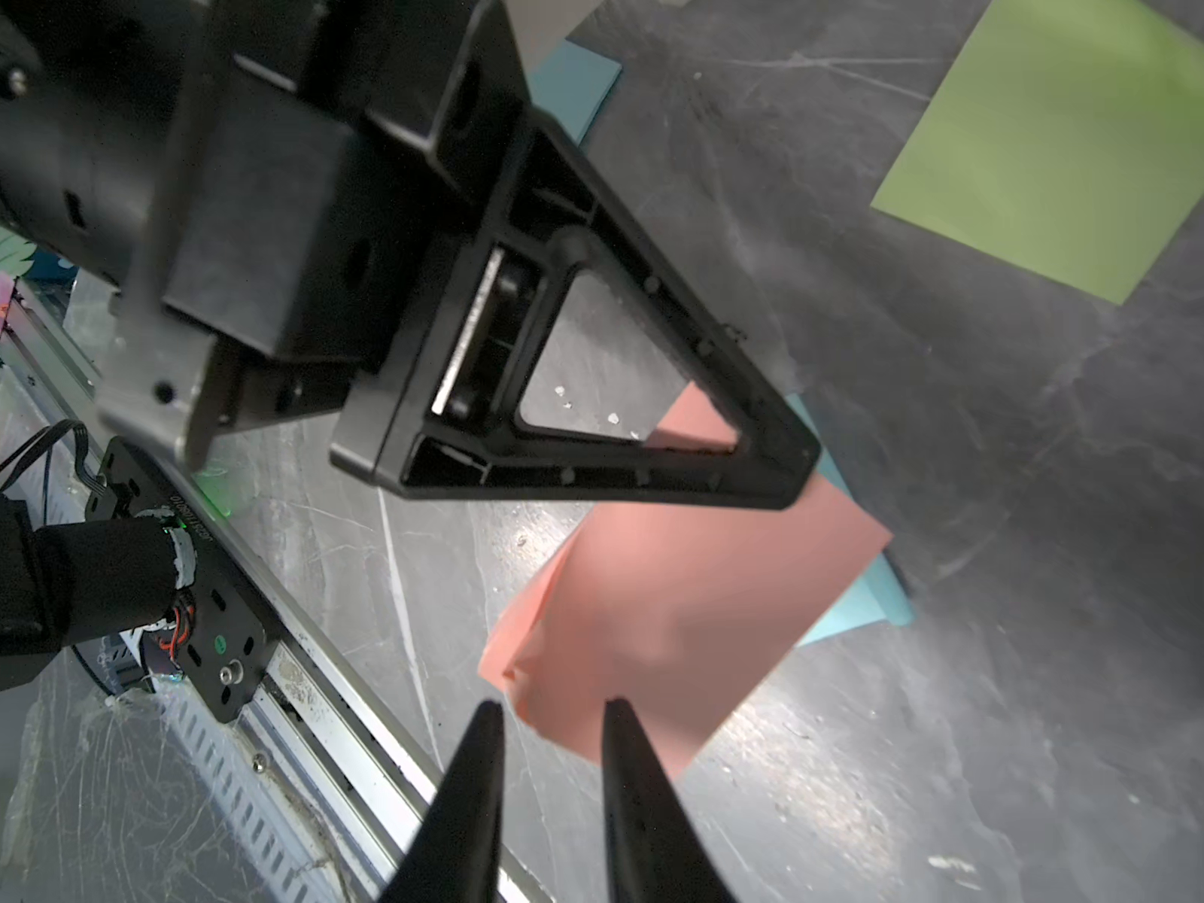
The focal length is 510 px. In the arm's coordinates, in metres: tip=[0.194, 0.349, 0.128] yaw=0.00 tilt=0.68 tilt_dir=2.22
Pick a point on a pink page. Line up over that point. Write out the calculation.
Pink page: pixel (673, 600)
Spot straight below the gripper: (567, 702)
Offset right in the picture ≈ 0.020 m
Offset up in the picture ≈ 0.020 m
Picture right, in the arm's axes = (cos(yaw), sin(yaw)) = (cos(0.00), sin(0.00)) = (1.000, 0.000)
Picture up, in the arm's axes = (-sin(yaw), cos(yaw)) = (0.000, 1.000)
Move = offset right × picture right + offset up × picture up = 0.020 × (1.000, 0.000) + 0.020 × (0.000, 1.000) = (0.020, 0.020) m
Goal = tip + move = (0.194, 0.349) + (0.020, 0.020) = (0.214, 0.369) m
Distance to move = √(0.020² + 0.020²) = 0.028 m
Lined up before the move (within 0.02 m)? 0.028 ≥ 0.02, so no
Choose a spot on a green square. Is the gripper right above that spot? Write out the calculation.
Green square: pixel (1074, 139)
Spot straight below the gripper: (567, 702)
Offset right in the picture ≈ 0.122 m
Offset up in the picture ≈ 0.140 m
Picture right, in the arm's axes = (cos(yaw), sin(yaw)) = (cos(0.00), sin(0.00)) = (1.000, 0.000)
Picture up, in the arm's axes = (-sin(yaw), cos(yaw)) = (0.000, 1.000)
Move = offset right × picture right + offset up × picture up = 0.122 × (1.000, 0.000) + 0.140 × (0.000, 1.000) = (0.122, 0.140) m
Goal = tip + move = (0.194, 0.349) + (0.122, 0.140) = (0.316, 0.489) m
Distance to move = √(0.122² + 0.140²) = 0.186 m
Lined up (within 0.02 m)? 0.186 ≥ 0.02, so no
